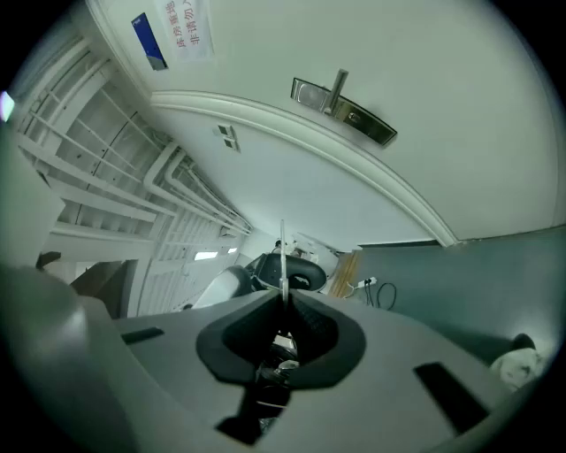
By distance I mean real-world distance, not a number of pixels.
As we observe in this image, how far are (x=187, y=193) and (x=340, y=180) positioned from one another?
1.73 m

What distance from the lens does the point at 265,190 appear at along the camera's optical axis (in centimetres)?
122.1

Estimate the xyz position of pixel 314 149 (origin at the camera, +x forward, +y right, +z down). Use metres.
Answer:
(0.473, 0.120, -0.295)

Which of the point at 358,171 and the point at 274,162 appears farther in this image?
the point at 274,162

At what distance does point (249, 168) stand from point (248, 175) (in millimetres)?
132

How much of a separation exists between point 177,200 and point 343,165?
1.74m

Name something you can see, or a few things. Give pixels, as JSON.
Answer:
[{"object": "thin metal key", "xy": [282, 257]}]

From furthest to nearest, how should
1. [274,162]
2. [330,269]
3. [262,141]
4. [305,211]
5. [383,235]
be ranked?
[330,269]
[305,211]
[383,235]
[274,162]
[262,141]

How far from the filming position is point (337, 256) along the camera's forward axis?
7.858 feet

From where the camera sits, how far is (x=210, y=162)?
3.728ft

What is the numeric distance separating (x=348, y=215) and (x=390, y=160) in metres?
0.58

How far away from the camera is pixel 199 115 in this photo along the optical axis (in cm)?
53.5

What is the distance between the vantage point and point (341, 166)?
48.8 centimetres

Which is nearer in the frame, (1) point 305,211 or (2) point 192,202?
(1) point 305,211

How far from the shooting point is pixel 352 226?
1043 mm

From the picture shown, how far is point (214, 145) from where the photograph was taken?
80.5cm

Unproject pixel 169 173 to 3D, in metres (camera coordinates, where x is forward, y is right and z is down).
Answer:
(1.050, -1.157, -0.510)

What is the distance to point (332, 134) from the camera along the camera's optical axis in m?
0.40
